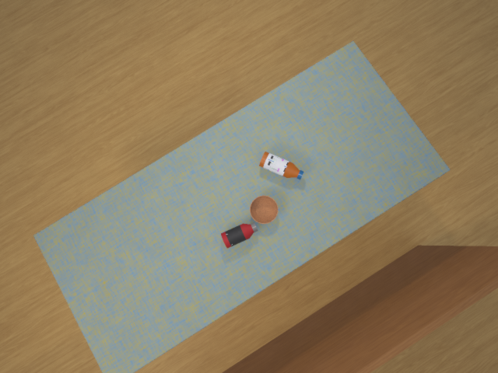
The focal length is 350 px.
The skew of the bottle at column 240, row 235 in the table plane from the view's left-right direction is 24 degrees.
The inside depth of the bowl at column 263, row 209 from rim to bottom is 3 centimetres.
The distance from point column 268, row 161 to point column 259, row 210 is 16 centimetres.
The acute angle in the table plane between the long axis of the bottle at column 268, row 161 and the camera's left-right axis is 24 degrees.
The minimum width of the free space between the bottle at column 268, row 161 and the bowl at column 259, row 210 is 8 centimetres.
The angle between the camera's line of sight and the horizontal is 80 degrees.
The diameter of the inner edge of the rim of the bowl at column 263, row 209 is 9 centimetres.
